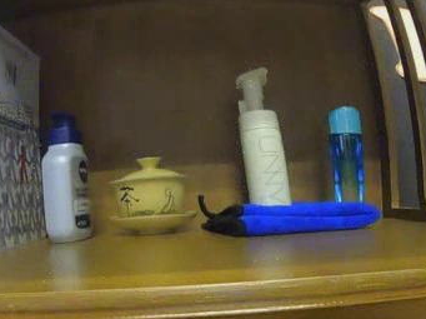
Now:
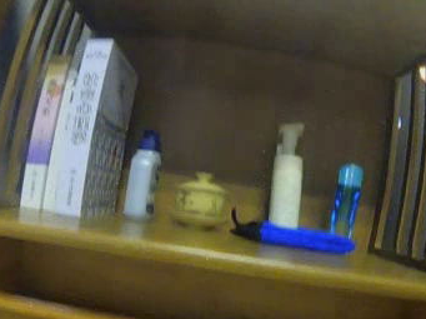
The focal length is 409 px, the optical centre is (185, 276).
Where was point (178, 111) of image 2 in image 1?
[101, 93]
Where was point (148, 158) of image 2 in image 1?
[63, 153]
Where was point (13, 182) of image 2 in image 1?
out of view
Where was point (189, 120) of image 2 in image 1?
[117, 101]
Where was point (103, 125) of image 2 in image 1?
out of view
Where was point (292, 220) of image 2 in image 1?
[282, 195]
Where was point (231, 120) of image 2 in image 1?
[170, 87]
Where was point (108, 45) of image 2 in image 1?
out of view
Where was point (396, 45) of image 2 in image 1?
out of view
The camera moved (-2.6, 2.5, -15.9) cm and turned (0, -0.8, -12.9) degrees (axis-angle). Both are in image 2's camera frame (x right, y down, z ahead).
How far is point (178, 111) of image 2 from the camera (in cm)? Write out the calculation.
Same point in image 1: (101, 93)
Lens distortion: too large to triangulate
Depth by eye ≈ 61.0 cm
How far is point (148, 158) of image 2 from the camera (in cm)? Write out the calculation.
Same point in image 1: (63, 153)
Lens distortion: too large to triangulate
Depth by eye ≈ 49.8 cm
